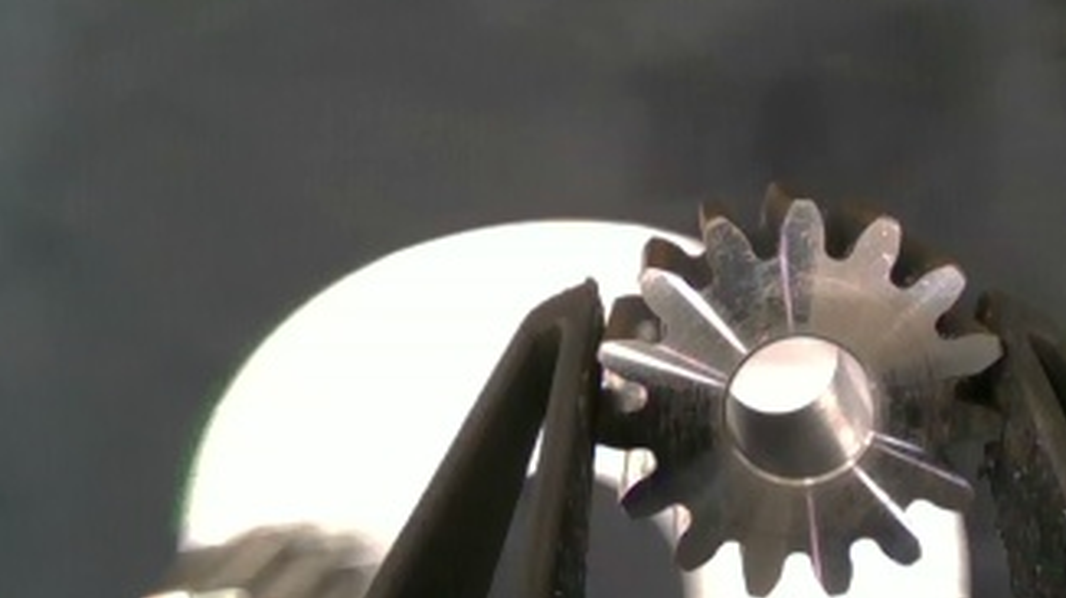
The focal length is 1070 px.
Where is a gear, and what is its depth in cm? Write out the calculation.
Location: (779, 357)
Edges: (751, 589), (826, 227)
Span in the image = sqrt((826 - 751)^2 + (589 - 227)^2) = 370 px
Real span: about 4.0 cm
Distance from the camera = focal length * real span / span in the image = 1070 * 4.0 / 370 = 11.6 cm
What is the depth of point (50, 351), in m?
0.200
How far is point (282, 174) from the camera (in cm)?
19.1
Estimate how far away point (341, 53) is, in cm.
18.6
